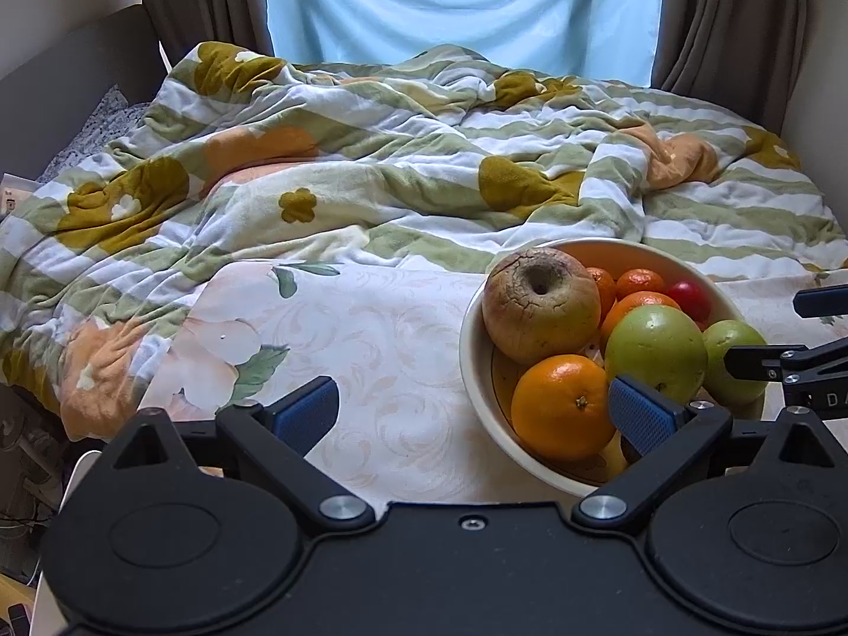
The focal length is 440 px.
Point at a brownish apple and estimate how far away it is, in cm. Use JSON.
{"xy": [540, 295], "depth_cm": 24.4}
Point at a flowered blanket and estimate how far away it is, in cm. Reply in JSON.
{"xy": [445, 159], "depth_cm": 72.9}
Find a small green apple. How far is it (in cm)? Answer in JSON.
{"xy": [655, 346], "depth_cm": 19.4}
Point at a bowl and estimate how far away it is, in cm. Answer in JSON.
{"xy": [491, 378], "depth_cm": 25.9}
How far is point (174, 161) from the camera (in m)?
0.718
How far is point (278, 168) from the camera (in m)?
0.718
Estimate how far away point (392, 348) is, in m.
0.295
